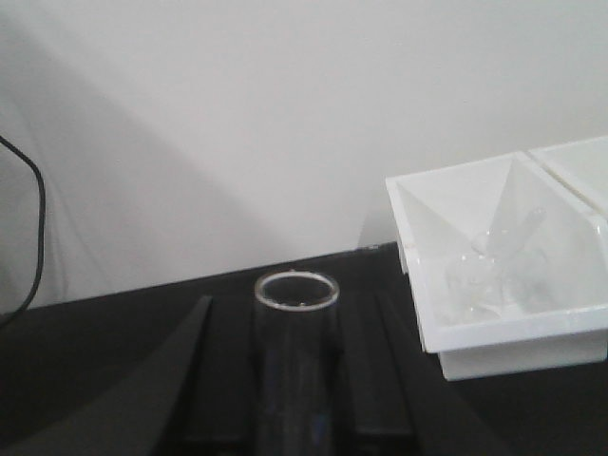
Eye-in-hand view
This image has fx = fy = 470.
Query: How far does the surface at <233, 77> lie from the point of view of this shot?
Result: 58.5 cm.
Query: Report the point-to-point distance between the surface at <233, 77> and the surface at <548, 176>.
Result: 37.1 cm.
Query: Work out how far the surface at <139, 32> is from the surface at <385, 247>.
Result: 41.9 cm.
